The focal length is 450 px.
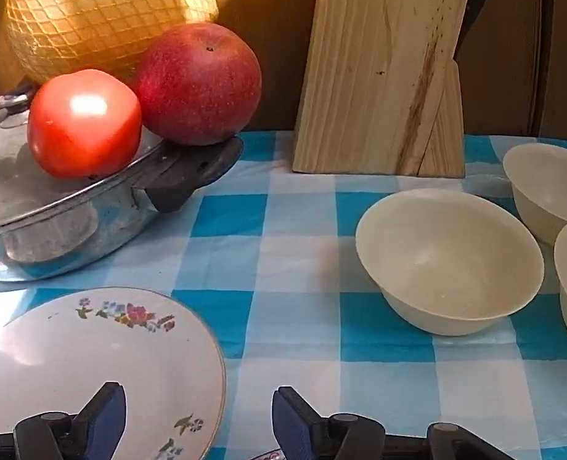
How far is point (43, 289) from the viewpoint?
1.022 ft

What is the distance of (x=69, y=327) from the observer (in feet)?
0.88

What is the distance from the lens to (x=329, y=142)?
1.276 ft

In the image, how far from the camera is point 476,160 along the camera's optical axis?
0.42m

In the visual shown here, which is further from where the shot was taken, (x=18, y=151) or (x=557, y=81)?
(x=557, y=81)

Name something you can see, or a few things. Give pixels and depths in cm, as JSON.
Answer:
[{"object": "lid", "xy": [16, 206], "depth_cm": 25.2}, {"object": "blue-and-white checked cloth", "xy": [325, 268], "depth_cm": 31.3}, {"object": "tomato", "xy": [84, 122], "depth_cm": 23.0}, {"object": "red apple", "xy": [198, 82], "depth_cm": 26.5}]

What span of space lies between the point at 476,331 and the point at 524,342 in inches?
1.60

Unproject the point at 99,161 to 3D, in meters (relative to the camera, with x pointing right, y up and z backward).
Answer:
(-0.102, 0.041, -0.245)

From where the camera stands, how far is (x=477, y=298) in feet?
0.90

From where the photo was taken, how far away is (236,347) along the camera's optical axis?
263 millimetres

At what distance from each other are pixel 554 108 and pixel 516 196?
0.604ft

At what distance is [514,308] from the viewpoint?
21.6 centimetres

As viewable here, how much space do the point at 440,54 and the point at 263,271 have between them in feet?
0.72

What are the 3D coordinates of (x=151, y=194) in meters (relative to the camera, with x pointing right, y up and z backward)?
(-0.085, 0.024, -0.290)

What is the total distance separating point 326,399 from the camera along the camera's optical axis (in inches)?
9.16

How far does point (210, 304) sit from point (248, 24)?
10.51 inches

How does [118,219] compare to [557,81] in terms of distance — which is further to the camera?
[557,81]
